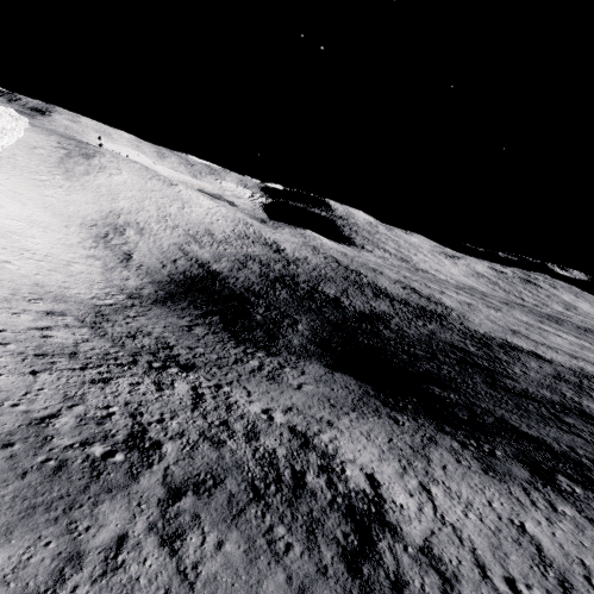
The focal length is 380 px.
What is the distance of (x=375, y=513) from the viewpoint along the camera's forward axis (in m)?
16.0

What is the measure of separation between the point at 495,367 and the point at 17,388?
1959 inches

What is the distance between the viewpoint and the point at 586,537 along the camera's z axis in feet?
58.4

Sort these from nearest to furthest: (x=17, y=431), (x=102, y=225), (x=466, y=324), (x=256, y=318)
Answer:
(x=17, y=431), (x=256, y=318), (x=102, y=225), (x=466, y=324)

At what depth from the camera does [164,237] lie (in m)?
78.4

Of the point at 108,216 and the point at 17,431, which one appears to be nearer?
the point at 17,431

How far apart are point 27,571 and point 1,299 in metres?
30.7

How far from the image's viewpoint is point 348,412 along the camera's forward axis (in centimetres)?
2844

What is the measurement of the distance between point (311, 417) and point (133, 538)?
1537 cm

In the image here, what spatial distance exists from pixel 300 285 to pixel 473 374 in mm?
39757

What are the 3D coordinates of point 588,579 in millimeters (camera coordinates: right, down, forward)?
(11060, 10583, 14890)

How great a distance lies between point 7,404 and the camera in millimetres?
16835

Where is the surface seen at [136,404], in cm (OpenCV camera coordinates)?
(-831, 547, 2085)

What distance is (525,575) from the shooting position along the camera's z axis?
14.2m

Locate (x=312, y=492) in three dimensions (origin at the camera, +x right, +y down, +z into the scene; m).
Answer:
(0.69, 7.95, 16.46)

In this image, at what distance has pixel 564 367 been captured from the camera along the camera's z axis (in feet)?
193

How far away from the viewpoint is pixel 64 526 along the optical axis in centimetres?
1124

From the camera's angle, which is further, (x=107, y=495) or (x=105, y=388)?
(x=105, y=388)

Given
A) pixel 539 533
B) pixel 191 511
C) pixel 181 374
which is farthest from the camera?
pixel 181 374

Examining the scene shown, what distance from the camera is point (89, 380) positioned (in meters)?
22.4

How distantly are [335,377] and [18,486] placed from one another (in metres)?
28.3

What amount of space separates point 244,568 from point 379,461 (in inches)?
450
